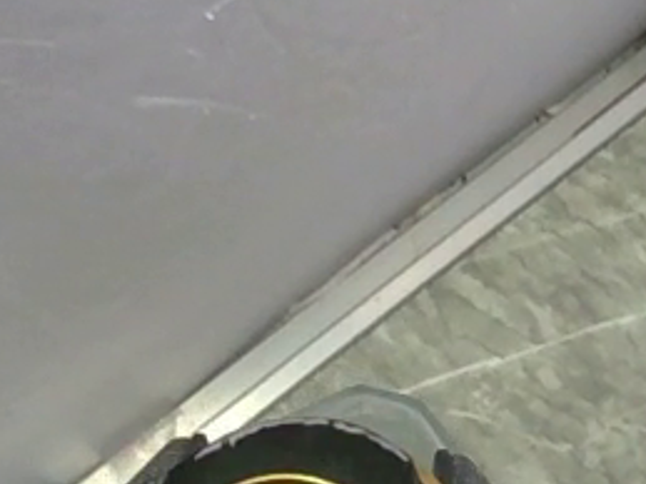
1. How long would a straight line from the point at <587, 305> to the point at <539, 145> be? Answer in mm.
75
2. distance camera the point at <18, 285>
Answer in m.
0.256
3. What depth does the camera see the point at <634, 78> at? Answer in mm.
448
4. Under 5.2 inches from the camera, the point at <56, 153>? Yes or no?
No.
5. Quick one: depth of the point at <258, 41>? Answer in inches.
9.8
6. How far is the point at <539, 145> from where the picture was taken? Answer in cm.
44.2
